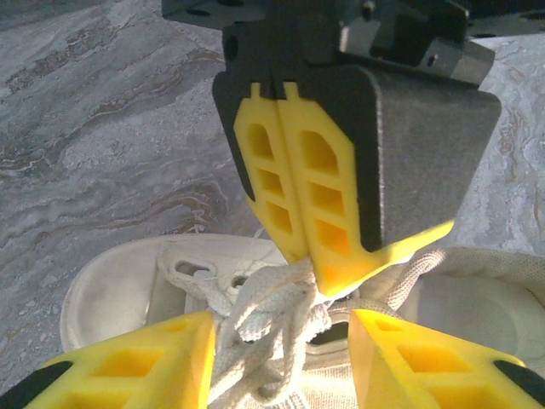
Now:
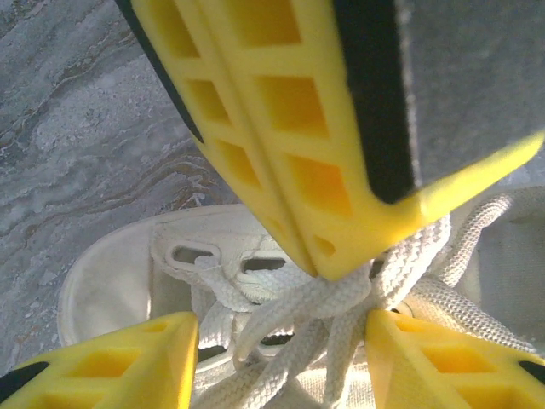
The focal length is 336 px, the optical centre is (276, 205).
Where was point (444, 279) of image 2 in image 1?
[389, 301]
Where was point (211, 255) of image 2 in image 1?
[208, 270]
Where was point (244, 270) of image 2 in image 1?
[235, 285]
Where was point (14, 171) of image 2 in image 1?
[38, 183]
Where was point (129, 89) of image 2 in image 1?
[153, 130]
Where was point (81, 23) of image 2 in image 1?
[122, 71]
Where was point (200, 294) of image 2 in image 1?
[193, 301]
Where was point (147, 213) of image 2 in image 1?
[151, 235]
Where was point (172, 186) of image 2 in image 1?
[177, 215]
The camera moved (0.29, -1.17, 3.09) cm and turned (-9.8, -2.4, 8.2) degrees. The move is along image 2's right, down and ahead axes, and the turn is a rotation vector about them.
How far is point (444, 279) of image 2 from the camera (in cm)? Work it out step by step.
In image 1: (389, 301)
Lens distortion: small
Without the rotation = (389, 301) rotated by (9.8, 2.4, -8.2) degrees = (410, 225)
Disparity in y = 225 - 279 = -54 px
Pixels from centre = 225 - 205 = 20 px
Depth = (focal length · move down - pixels from centre · move ahead) / disparity = (336 · (-1.17) - 20 · 3.09) / (-54) = (-393.12 - 61.8) / (-54) = -454.92 / (-54) = 8.4 cm
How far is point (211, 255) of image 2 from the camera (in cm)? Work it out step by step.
In image 1: (208, 270)
Lens distortion: small
Without the rotation = (208, 270) rotated by (9.8, 2.4, -8.2) degrees = (229, 219)
Disparity in y = 219 - 255 = -36 px
Pixels from centre = 219 - 205 = 14 px
Depth = (focal length · move down - pixels from centre · move ahead) / disparity = (336 · (-1.17) - 14 · 3.09) / (-36) = (-393.12 - 43.26) / (-36) = -436.38 / (-36) = 12.1 cm
